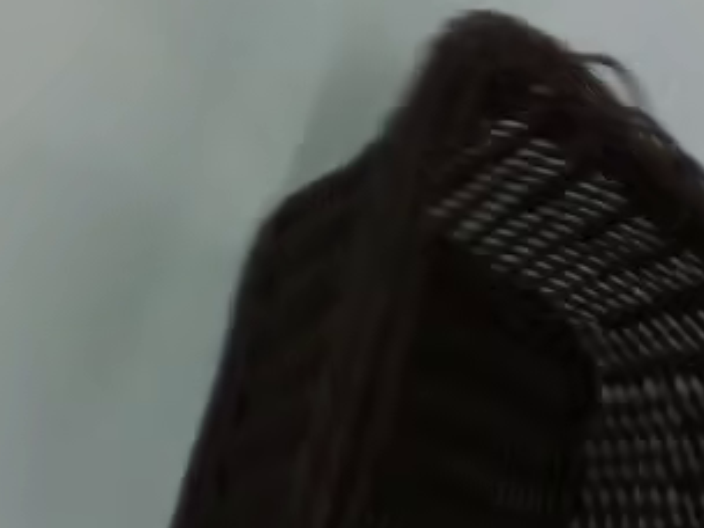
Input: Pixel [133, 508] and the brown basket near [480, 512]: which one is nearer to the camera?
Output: pixel [133, 508]
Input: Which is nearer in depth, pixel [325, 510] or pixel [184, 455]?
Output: pixel [325, 510]
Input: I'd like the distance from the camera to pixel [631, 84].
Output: roughly 24.6 inches
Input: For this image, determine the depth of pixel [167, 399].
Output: roughly 16.8 inches
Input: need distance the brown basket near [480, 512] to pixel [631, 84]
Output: roughly 8.5 inches
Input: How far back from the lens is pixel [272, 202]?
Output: roughly 18.5 inches
